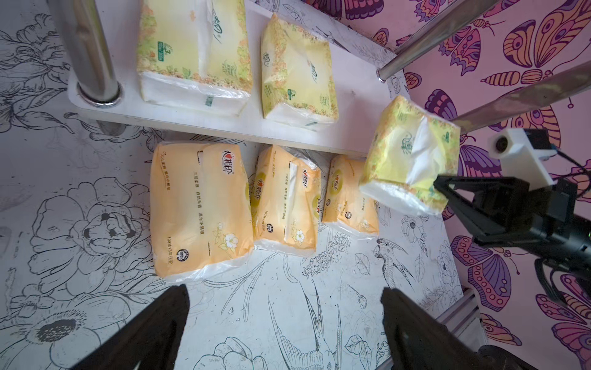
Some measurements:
Query: Where along the depth axis is the surface at [272, 176], counting from the camera? Report lengths in mm. Roughly is fine.
Result: Roughly 281 millimeters from the viewpoint.
Query: Where along the depth axis is the surface at [65, 238], counting from the camera? Report lengths in mm. Roughly is fine.
Result: Roughly 193 millimeters from the viewpoint.
Query: Where along the depth axis is the surface at [531, 234], counting from the camera? Report lengths in mm. Roughly is fine.
Result: Roughly 210 millimeters from the viewpoint.
Query: Where along the depth axis is the surface at [438, 299], counting from the camera? Report lengths in mm. Roughly is fine.
Result: Roughly 485 millimeters from the viewpoint.
Query: Where along the depth axis is the surface at [304, 207], counting from the camera? Report lengths in mm. Roughly is fine.
Result: Roughly 300 millimeters from the viewpoint.
Query: Where along the depth axis is the surface at [134, 352], counting from the camera? Report lengths in mm. Roughly is fine.
Result: Roughly 62 millimeters from the viewpoint.
Query: The surface at [411, 27] is less than 500 millimeters from camera, true?
Result: no
